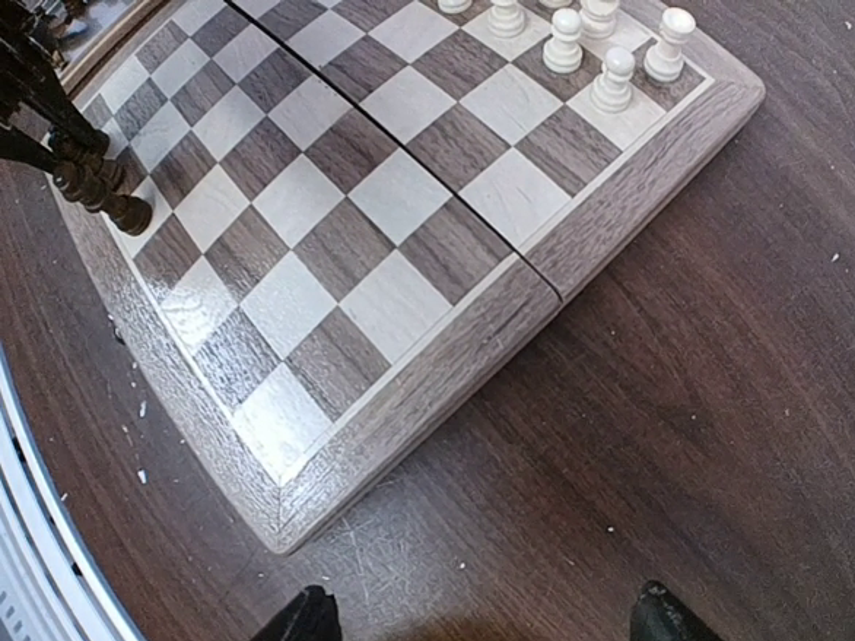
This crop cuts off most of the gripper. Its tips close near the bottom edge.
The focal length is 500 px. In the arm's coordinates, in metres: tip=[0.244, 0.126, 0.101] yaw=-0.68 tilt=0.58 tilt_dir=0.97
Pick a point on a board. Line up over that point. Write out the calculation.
Board: at (374, 178)
Where the gripper would land: (494, 527)
Gap right in the picture: about -0.041 m
Gap up in the picture: about 0.132 m
Picture right, in the arm's axes = (cos(yaw), sin(yaw)) = (cos(-0.68), sin(-0.68)) = (0.778, -0.629)
Picture up, in the arm's axes = (-sin(yaw), cos(yaw)) = (0.629, 0.778)
Move = gap right * picture right + gap up * picture up = -0.041 * (0.778, -0.629) + 0.132 * (0.629, 0.778) = (0.051, 0.128) m
Target = tip + move = (0.244, 0.126) + (0.051, 0.128) = (0.295, 0.254) m
Distance to move = sqrt(0.051^2 + 0.128^2) = 0.138 m
Lined up before moving (within 0.02 m)? 0.138 >= 0.02, so no
